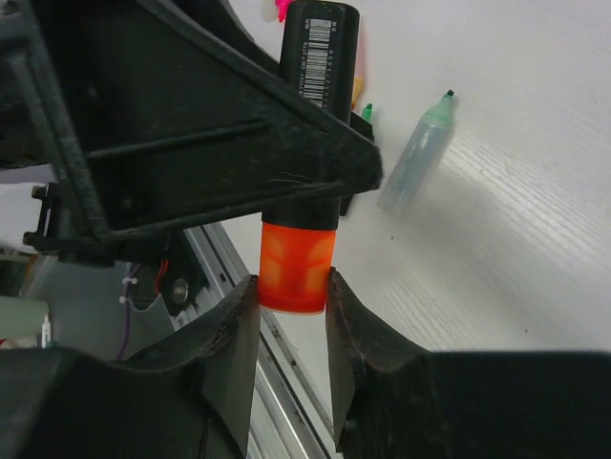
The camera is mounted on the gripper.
**Question:** depth of the orange cap at pixel (x=298, y=270) relative to point (x=380, y=159), how much more
(Unit: cm)
**Answer:** 2.5

**Question:** Which is nearer in depth, the black barrel at pixel (x=318, y=67) or point (x=114, y=344)?
**Answer:** black barrel at pixel (x=318, y=67)

**Question:** Between point (x=197, y=390) and point (x=306, y=207), which is nearer the lens?
**Answer:** point (x=197, y=390)

**Question:** Quick one: depth of point (x=536, y=54) (cm)?
**Answer:** 25.3

**Question:** How far from the orange cap at pixel (x=298, y=270) is the black barrel at pixel (x=318, y=67) (cm)?
**Answer:** 6.7

**Question:** What's the camera's distance to point (x=426, y=225) (cm)?
**Answer:** 27.9

